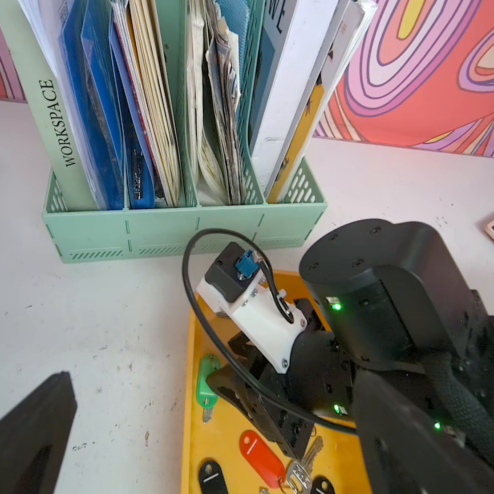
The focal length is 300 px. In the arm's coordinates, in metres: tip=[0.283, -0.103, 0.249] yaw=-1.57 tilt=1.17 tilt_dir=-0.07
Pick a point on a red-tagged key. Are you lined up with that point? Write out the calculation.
Red-tagged key: at (264, 461)
Spot straight below the gripper: (171, 455)
Gap right in the image ≈ 0.087 m
Gap up in the image ≈ -0.004 m
Image right, in the arm's axes = (cos(yaw), sin(yaw)) = (cos(-1.57), sin(-1.57)) = (0.001, -1.000)
Image up, in the arm's axes = (-sin(yaw), cos(yaw)) = (1.000, 0.001)
Move = gap right × image right + gap up × image up = 0.087 × (0.001, -1.000) + (-0.004) × (1.000, 0.001) = (-0.004, -0.087) m
Goal = tip + move = (0.283, -0.103) + (-0.004, -0.087) = (0.279, -0.190) m
Distance to move = √((-0.004)² + (-0.087)²) = 0.087 m
Lined up (within 0.02 m)? 0.087 ≥ 0.02, so no
